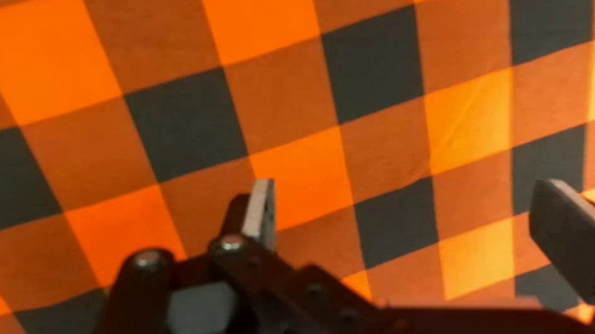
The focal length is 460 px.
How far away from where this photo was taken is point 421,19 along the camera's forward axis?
183mm

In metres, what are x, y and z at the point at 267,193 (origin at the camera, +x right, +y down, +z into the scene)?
(-0.009, 0.008, 0.147)

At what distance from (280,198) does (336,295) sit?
0.384ft

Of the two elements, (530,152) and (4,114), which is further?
(530,152)

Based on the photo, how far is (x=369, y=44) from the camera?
0.606ft

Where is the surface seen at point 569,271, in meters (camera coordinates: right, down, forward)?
(0.081, 0.031, 0.137)

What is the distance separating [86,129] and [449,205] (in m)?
0.164

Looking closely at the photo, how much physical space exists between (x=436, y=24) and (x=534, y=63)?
5.1 centimetres

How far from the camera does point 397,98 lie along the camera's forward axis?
0.644 ft

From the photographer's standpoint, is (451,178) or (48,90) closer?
(48,90)

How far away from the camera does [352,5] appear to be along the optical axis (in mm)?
177

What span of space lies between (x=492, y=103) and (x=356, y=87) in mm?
64

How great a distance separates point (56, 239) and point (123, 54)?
0.085 meters

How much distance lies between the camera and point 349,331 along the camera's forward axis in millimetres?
83

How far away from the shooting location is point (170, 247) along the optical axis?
20.8cm

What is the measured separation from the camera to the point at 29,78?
0.171m

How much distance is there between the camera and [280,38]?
0.179 meters

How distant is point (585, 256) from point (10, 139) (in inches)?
7.87

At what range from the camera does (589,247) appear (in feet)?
0.418

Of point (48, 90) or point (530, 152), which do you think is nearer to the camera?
point (48, 90)

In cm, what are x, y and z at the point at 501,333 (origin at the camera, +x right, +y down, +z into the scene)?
(3.9, 3.2, 8.9)
